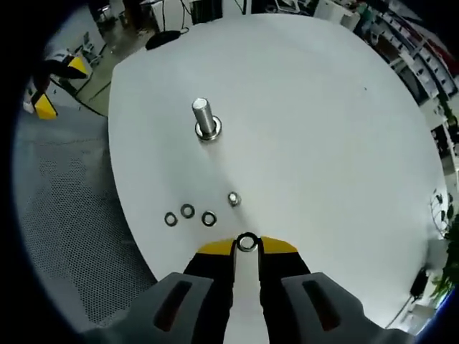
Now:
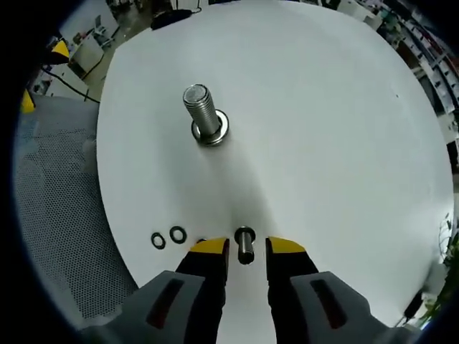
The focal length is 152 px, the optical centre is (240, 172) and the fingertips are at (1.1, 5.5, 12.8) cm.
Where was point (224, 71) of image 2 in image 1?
[214, 84]
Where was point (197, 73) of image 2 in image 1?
[192, 85]
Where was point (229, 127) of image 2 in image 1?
[221, 127]
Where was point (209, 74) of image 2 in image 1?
[203, 85]
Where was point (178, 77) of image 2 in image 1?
[177, 89]
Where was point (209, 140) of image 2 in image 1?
[207, 136]
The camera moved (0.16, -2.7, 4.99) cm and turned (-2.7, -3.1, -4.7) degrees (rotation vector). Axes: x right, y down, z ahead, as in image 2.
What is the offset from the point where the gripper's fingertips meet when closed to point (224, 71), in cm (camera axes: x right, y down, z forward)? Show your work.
Match in image 1: (214, 84)
Lens distortion: too large to triangulate
Depth ≈ 16.9 cm
Right of the camera ≈ -2.2 cm
Down from the camera ≈ -13.4 cm
From the fingertips = (right, down, depth) - fingertips = (-2.2, -13.4, 16.9) - (1.1, 5.5, 12.8) = (-3.3, -18.9, 4.1) cm
Is that point where the fingertips would close? no
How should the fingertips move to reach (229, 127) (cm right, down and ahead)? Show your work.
Match in image 1: (221, 127)
Lens distortion: small
With the camera's turn undone = (221, 127) rotated by (2.7, 3.1, 4.7) degrees = (233, 118)
Disparity in y = 118 - 127 = -9 px, too small to triangulate
Depth ≈ 14.0 cm
Right of the camera ≈ -1.1 cm
Down from the camera ≈ -4.3 cm
From the fingertips = (right, down, depth) - fingertips = (-1.1, -4.3, 14.0) - (1.1, 5.5, 12.8) = (-2.2, -9.8, 1.2) cm
Is that point where the fingertips would close? no
